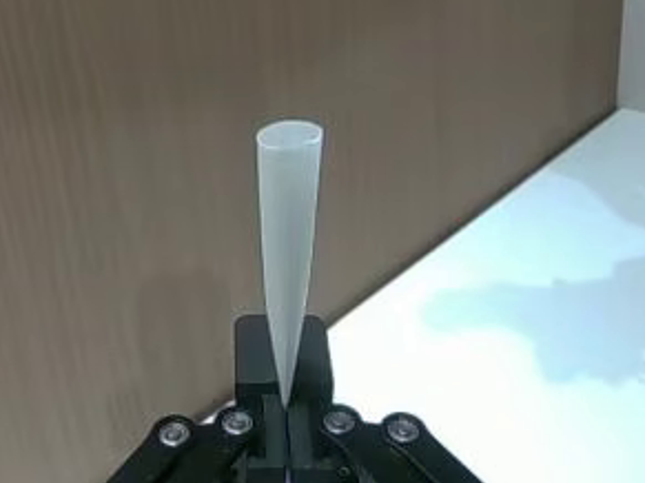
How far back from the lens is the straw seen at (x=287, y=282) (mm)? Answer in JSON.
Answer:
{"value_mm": 161}
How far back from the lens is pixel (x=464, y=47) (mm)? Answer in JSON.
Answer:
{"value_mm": 625}
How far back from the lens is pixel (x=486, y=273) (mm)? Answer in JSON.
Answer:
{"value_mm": 648}
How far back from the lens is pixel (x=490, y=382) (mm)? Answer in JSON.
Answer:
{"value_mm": 549}
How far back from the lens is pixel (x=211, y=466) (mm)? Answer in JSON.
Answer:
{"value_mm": 154}
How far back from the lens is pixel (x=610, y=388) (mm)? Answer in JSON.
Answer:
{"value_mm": 541}
